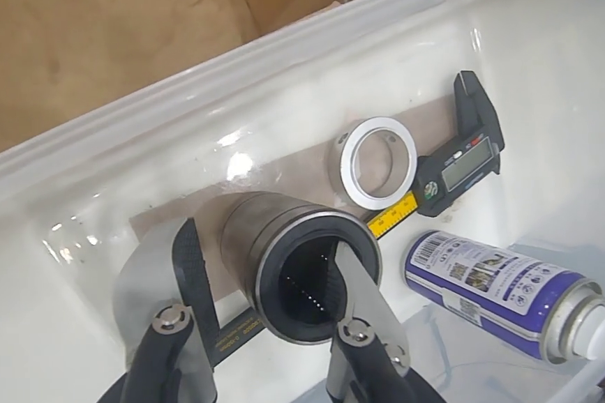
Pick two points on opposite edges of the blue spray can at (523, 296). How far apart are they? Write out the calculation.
Actual span ≈ 4.3 cm
Opposite edges: (506, 344), (537, 259)
Span in pixels = √((537 - 506)² + (344 - 259)²) = 90 px
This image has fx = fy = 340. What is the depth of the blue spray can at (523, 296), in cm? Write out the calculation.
Distance = focal length · actual span / span in pixels = 340 · 4.3 / 90 = 16.2 cm
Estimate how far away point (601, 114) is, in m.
0.26
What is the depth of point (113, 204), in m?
0.16
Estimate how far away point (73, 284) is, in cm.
16.0
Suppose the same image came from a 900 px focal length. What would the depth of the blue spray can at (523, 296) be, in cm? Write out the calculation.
Distance = focal length · actual span / span in pixels = 900 · 4.3 / 90 = 43.0 cm
